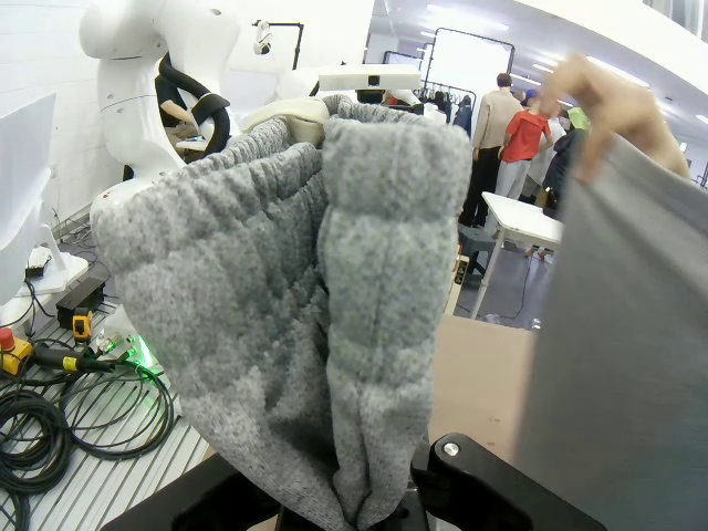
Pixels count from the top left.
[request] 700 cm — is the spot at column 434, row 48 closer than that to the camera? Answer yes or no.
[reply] yes
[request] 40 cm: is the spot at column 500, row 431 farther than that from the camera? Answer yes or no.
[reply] yes
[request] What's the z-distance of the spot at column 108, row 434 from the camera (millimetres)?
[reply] It's roughly 589 mm from the lens.
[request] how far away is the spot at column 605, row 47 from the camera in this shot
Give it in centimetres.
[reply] Estimated at 330.3 cm.
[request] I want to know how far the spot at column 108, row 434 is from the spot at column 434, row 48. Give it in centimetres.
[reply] Roughly 478.6 cm.
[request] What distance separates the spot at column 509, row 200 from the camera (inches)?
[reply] Looks like 84.6 in.
